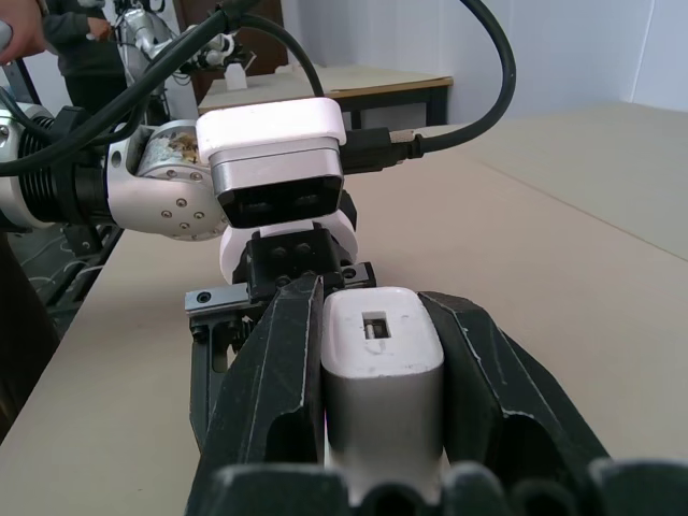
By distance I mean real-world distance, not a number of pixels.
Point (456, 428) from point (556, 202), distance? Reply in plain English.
The distance from point (456, 428) to point (556, 202) is 40.2 centimeters.
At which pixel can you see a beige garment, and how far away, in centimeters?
There isn't a beige garment in this view.
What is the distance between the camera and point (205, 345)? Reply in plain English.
The depth of point (205, 345) is 16.2 centimeters.
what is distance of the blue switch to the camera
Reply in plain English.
I'd need a view that shows the blue switch, and this one doesn't.
